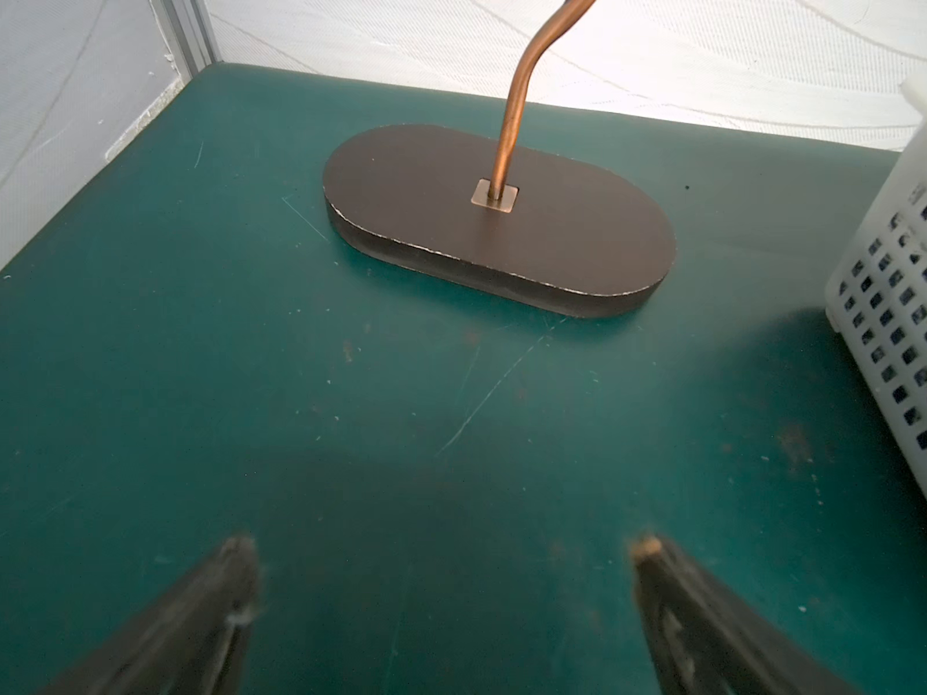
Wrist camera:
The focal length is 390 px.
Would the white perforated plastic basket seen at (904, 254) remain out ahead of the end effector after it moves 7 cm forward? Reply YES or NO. YES
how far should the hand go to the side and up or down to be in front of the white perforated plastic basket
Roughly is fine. 20 cm to the right and 4 cm up
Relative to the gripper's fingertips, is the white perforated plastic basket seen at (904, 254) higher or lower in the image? higher
